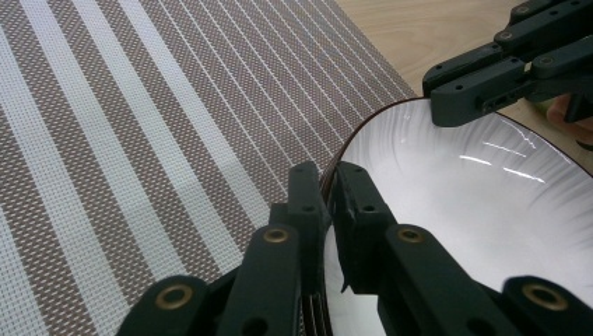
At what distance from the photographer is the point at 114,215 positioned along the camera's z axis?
4.87 inches

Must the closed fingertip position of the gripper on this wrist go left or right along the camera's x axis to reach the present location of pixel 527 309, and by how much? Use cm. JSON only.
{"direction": "right", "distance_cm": 3.0}

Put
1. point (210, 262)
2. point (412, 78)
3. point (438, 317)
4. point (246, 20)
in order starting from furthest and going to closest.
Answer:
point (412, 78) → point (246, 20) → point (210, 262) → point (438, 317)

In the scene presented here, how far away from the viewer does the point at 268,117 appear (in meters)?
0.174

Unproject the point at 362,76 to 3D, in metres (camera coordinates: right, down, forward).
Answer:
(0.049, -0.066, 0.221)

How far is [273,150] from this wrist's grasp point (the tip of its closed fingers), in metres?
0.059

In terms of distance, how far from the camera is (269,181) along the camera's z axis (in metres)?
0.154

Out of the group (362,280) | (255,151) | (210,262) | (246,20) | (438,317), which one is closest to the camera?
(438,317)

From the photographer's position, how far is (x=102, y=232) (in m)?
0.119

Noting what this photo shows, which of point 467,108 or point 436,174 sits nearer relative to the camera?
point 467,108

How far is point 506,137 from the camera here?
6.68 inches

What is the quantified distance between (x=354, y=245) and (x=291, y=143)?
0.333 ft

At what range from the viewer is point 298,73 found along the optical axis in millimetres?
200

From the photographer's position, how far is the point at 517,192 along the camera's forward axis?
0.581ft

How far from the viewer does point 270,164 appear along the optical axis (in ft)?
0.523

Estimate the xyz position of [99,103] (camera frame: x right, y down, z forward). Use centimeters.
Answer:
(-9.5, -3.1, 14.5)

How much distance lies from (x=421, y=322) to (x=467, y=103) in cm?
12.2

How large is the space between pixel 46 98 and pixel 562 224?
27.5cm

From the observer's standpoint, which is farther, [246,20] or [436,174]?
[246,20]

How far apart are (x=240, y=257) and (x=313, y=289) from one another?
6.2cm

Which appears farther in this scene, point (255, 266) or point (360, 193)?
point (360, 193)

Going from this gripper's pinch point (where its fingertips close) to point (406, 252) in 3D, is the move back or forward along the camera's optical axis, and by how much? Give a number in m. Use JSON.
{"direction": "back", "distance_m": 0.049}

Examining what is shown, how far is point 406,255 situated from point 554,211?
0.544 feet

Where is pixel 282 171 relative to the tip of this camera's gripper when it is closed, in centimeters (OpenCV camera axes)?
(-1.7, -0.4, 4.8)

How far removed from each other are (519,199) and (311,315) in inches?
6.48

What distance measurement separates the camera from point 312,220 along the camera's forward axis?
0.076 meters

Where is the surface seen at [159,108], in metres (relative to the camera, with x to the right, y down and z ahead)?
(-0.069, -0.030, 0.154)
